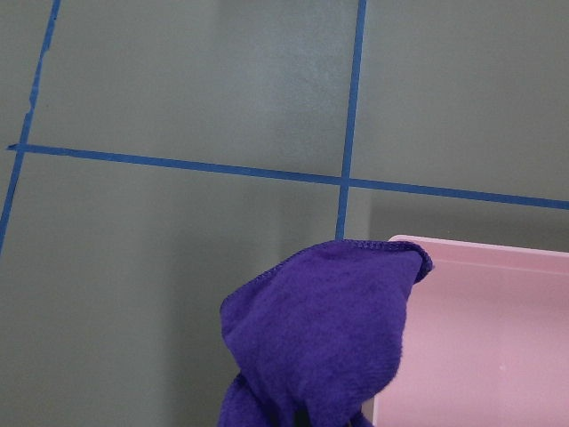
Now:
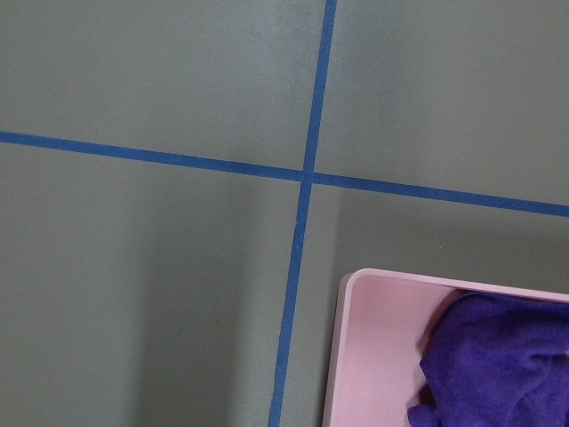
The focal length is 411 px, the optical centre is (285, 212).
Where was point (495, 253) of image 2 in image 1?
[491, 236]
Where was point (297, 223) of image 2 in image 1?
[338, 217]
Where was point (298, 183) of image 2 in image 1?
[337, 186]
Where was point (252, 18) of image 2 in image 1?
[299, 66]
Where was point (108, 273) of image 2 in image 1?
[195, 258]
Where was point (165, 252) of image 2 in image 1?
[239, 240]
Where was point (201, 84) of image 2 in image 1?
[262, 116]
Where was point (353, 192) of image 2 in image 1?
[380, 192]
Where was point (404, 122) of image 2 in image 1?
[415, 139]
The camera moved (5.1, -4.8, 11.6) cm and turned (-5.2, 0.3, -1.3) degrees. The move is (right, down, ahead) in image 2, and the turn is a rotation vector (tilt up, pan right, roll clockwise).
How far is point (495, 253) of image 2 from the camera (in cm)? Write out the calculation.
In image 1: (491, 236)
Lens distortion: small
Without the rotation = (491, 236) rotated by (5.2, -0.3, 1.3) degrees = (488, 203)
Parallax in y = 203 − 253 = -50 px
Pixels from centre = 203 − 212 = -9 px
Depth = (focal length × move down − pixels from centre × move ahead) ÷ parallax = (411 × (-4.8) − (-9) × 11.6) ÷ (-50) = (-1972.8 − (-104.4)) ÷ (-50) = -1868.4 ÷ (-50) = 37.4 cm
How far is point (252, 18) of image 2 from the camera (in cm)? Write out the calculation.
In image 1: (299, 66)
Lens distortion: small
Without the rotation = (299, 66) rotated by (5.2, -0.3, 1.3) degrees = (301, 23)
Parallax in x = 301 − 252 = 49 px
Pixels from centre = 301 − 285 = 16 px
Depth = (focal length × move right − pixels from centre × move ahead) ÷ parallax = (411 × 5.1 − 16 × 11.6) ÷ 49 = (2096.1 − 185.6) ÷ 49 = 1910.5 ÷ 49 = 39.0 cm
